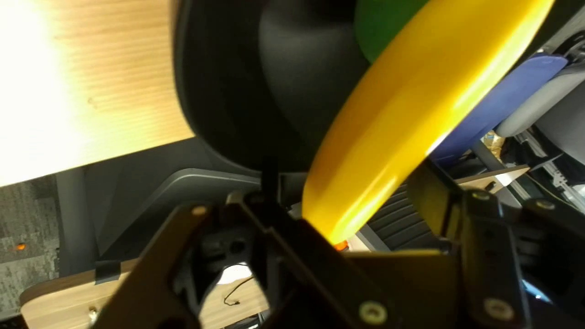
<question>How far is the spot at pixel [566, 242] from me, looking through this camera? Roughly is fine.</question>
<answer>approximately 10 centimeters</answer>
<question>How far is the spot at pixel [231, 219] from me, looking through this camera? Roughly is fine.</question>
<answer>approximately 11 centimeters</answer>
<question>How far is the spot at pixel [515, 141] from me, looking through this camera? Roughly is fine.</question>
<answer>approximately 230 centimeters</answer>
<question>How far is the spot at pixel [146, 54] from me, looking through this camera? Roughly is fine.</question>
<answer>approximately 16 centimeters</answer>
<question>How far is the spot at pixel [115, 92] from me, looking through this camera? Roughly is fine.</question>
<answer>approximately 16 centimeters</answer>
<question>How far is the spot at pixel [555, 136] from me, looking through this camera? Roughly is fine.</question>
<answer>approximately 200 centimeters</answer>
